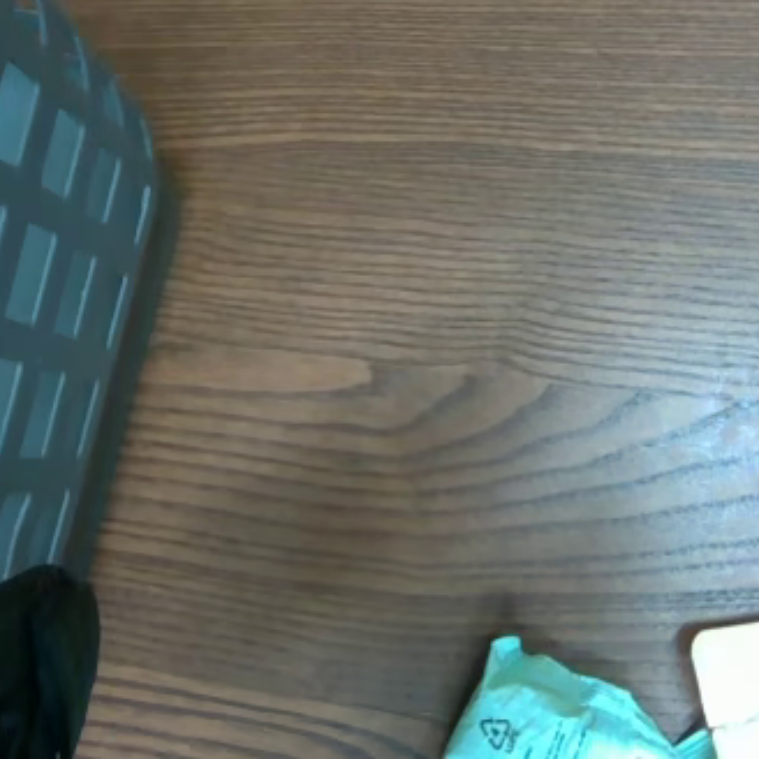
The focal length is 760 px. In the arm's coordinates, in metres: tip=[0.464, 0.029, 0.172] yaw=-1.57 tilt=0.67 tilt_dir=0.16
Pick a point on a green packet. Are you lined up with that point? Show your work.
Green packet: at (544, 713)
Where the gripper would land if lowered straight down: (506, 539)
Offset right in the picture ≈ 0.013 m
Offset up in the picture ≈ -0.052 m
Picture right, in the arm's axes = (cos(yaw), sin(yaw)) = (cos(-1.57), sin(-1.57)) = (0.001, -1.000)
Picture up, in the arm's axes = (-sin(yaw), cos(yaw)) = (1.000, 0.001)
Move = offset right × picture right + offset up × picture up = 0.013 × (0.001, -1.000) + (-0.052) × (1.000, 0.001) = (-0.052, -0.013) m
Target = tip + move = (0.464, 0.029) + (-0.052, -0.013) = (0.412, 0.016) m
Length of the move = √((-0.052)² + (-0.013)²) = 0.054 m
Lined up (within 0.02 m)? 0.054 ≥ 0.02, so no
